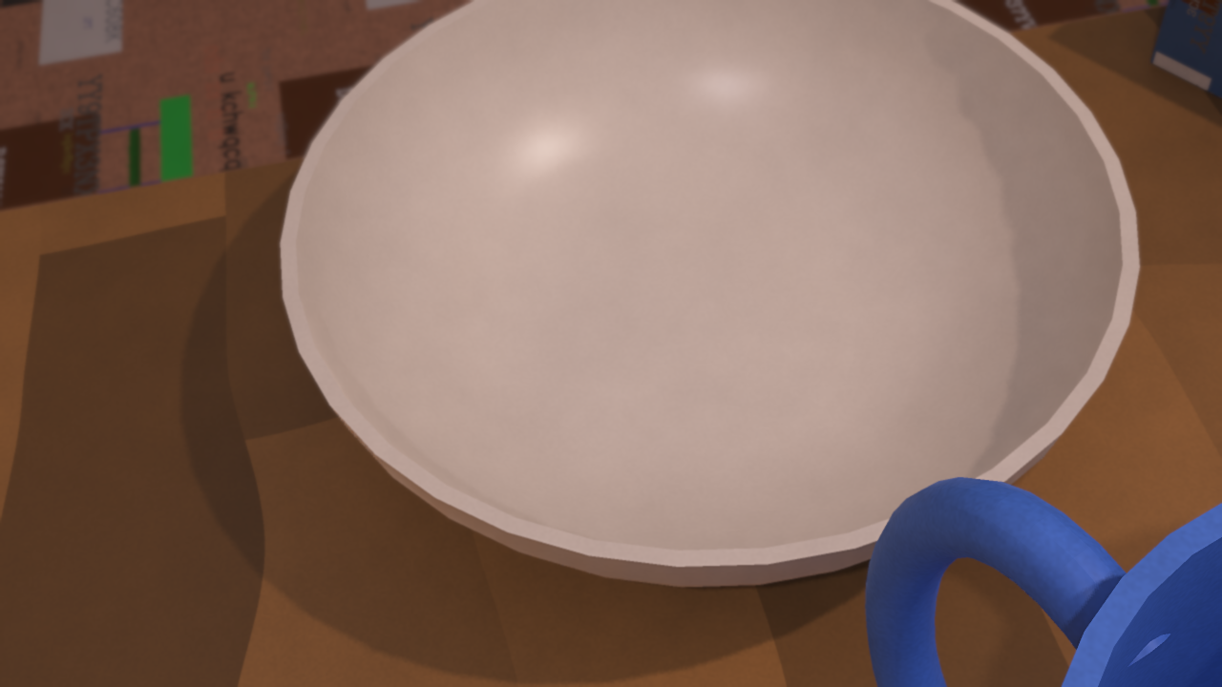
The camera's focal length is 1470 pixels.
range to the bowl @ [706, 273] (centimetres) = 32.3
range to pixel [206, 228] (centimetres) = 34.6
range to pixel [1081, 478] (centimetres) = 28.9
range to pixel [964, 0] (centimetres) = 144.8
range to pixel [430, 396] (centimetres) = 29.3
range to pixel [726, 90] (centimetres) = 34.4
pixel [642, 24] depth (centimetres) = 34.1
